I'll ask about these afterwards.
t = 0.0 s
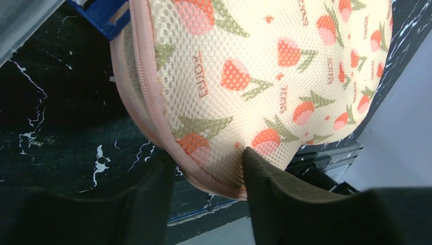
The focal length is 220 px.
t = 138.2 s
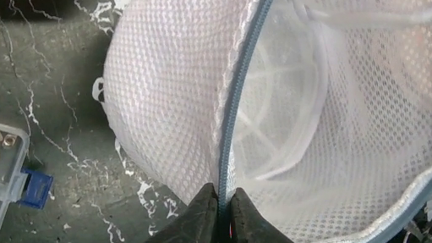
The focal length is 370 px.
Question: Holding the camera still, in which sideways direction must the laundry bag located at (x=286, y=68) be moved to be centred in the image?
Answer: left

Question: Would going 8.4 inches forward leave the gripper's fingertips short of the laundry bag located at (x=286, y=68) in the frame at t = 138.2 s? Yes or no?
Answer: no

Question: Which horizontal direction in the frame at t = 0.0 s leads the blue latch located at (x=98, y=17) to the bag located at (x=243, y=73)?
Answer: right

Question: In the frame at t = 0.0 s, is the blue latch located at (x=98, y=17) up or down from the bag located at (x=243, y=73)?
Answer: up

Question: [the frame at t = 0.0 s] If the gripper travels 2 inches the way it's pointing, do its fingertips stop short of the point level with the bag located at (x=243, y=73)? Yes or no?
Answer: no

